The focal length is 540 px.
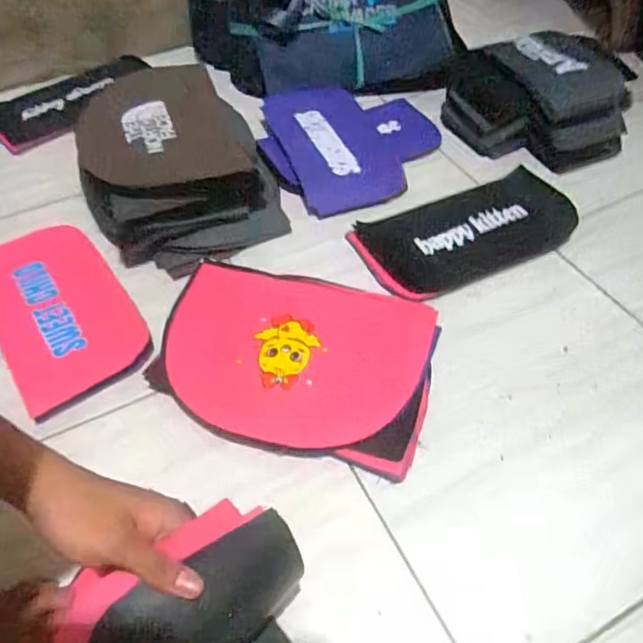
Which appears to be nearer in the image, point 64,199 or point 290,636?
point 290,636

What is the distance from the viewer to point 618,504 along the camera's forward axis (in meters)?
0.517

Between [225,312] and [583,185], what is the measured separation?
0.572 m

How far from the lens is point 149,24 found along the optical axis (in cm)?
103.9

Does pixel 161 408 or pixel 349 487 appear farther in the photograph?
pixel 161 408

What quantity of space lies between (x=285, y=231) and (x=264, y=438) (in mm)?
325

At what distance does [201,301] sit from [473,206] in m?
0.404

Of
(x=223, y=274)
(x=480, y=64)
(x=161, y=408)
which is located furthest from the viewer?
(x=480, y=64)

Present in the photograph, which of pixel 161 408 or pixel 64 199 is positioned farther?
pixel 64 199

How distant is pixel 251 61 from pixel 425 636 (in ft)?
3.109

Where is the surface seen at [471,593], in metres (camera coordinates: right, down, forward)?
(0.144, 0.261, 0.519)

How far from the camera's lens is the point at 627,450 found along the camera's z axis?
54.8 centimetres

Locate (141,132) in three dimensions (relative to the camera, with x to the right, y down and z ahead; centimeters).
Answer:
(-24.9, -26.2, 74.8)

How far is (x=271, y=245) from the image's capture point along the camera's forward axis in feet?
2.553

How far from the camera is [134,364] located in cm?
62.2

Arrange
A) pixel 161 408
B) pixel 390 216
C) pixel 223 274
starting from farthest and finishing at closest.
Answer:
pixel 390 216 > pixel 223 274 > pixel 161 408

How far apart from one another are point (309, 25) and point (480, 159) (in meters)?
0.373

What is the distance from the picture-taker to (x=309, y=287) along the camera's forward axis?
0.654m

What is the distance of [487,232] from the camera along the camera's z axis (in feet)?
2.434

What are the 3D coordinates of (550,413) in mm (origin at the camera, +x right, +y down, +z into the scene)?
(243, 98, 575)

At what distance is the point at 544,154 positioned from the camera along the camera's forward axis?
88.1 cm

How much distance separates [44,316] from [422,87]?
771 mm

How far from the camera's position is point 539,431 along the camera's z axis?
0.563 m
